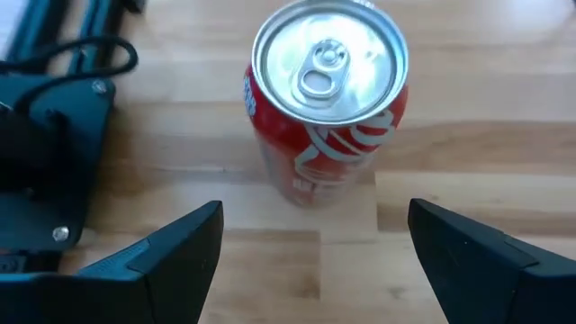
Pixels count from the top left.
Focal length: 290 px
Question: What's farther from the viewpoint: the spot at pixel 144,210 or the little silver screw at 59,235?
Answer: The spot at pixel 144,210.

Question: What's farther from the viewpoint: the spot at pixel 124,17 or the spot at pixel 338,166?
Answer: The spot at pixel 124,17.

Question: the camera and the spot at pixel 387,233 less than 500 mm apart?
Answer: yes

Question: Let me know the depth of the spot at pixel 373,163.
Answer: Close to 216 mm.

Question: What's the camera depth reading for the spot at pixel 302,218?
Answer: 205 mm or so.

